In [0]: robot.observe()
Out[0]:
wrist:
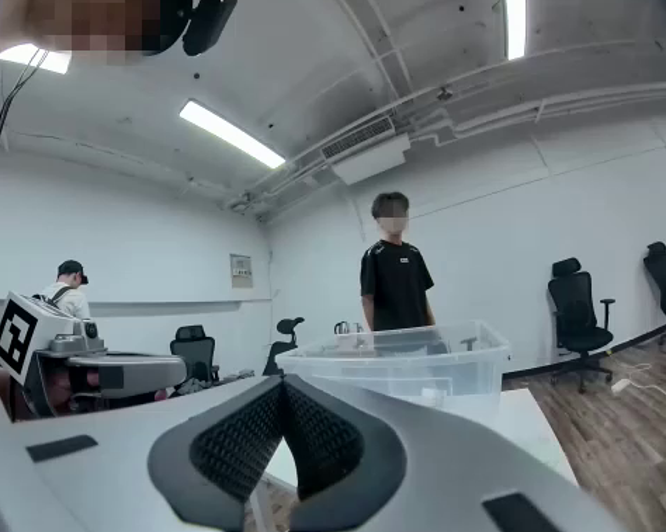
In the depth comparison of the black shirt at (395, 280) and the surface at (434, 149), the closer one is the black shirt at (395, 280).
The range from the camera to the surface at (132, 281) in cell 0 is 171 cm.
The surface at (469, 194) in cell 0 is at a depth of 250 cm.
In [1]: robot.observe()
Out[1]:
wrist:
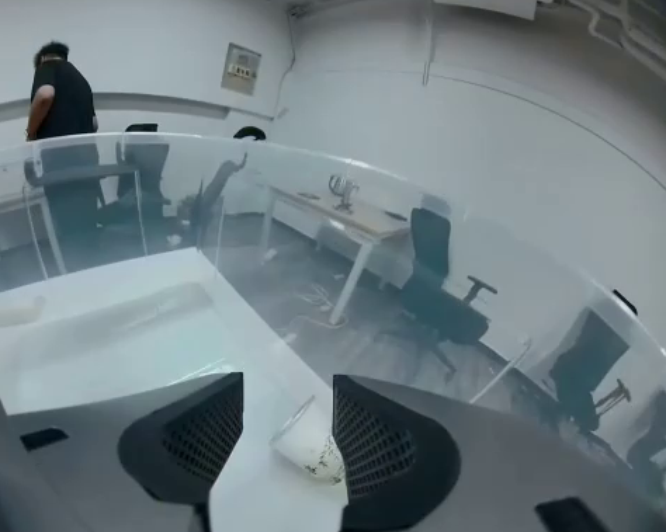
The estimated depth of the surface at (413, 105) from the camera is 171 cm.
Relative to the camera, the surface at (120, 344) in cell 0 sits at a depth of 147 cm.
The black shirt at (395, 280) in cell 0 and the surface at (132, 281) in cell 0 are 261 cm apart.
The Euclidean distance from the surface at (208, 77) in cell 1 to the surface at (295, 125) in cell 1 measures 118 cm.
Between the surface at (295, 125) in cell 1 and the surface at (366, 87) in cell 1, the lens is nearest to the surface at (366, 87) in cell 1.
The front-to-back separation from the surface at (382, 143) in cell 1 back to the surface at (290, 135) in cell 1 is 50 cm.
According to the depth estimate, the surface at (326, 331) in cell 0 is 315 cm from the camera.
